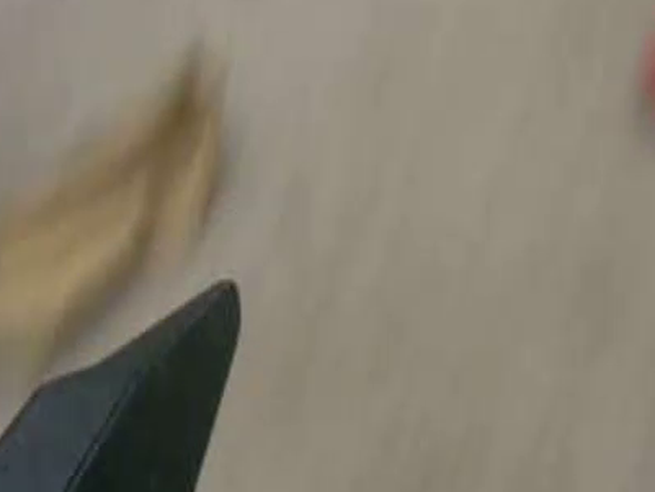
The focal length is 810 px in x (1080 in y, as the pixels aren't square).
Tell me the distance between the camera and the spot at (x=111, y=211). 20.1 in.
Tell me the distance from the viewpoint to the spot at (x=319, y=352). 18.5 in.
Which has the larger distance to the camera, the spot at (x=583, y=316) or the spot at (x=417, y=33)? The spot at (x=417, y=33).
farther from camera: the spot at (x=142, y=273) than the spot at (x=307, y=48)? No.
Camera-to-spot at (x=160, y=277) range? 20.5 in.
What distance separates the spot at (x=417, y=33) from the spot at (x=160, y=277)? 9.6 in.
